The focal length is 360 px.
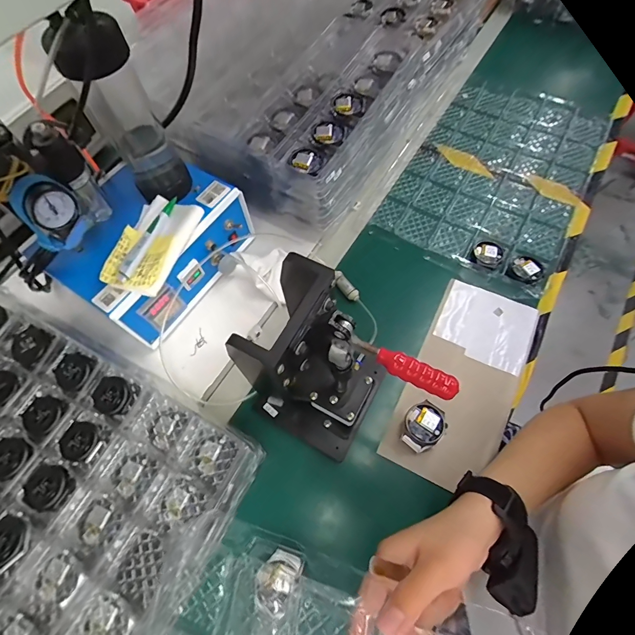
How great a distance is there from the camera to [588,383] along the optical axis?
122.2 centimetres

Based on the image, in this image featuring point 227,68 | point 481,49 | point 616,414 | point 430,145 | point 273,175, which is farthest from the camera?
point 481,49

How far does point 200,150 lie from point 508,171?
20.02 inches

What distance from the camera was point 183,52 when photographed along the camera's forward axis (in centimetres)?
58.1

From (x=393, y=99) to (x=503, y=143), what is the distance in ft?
0.833

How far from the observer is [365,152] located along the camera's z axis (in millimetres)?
533

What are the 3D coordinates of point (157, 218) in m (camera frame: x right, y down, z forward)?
(-0.196, -0.122, 0.445)

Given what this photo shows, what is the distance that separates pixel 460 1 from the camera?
68.7cm

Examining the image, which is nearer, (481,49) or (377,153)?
(377,153)

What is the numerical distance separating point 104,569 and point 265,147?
0.530 m

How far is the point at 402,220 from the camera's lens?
1.947 feet

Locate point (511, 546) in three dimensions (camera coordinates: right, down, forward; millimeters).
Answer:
(158, 186, 294)

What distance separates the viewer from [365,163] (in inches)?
21.47

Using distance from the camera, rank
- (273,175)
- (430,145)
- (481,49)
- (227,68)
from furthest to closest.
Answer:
(481,49), (430,145), (227,68), (273,175)

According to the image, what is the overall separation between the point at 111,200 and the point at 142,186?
0.092 metres

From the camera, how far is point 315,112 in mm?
516

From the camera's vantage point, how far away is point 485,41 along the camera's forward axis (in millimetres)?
818

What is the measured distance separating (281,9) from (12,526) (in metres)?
0.861

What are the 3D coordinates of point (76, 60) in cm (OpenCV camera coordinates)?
(-20.5, -21.9, 30.9)

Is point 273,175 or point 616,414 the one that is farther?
point 273,175

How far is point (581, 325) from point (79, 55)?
4.985 feet

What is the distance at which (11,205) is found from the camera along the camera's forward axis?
1.097ft

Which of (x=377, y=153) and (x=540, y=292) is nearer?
(x=540, y=292)
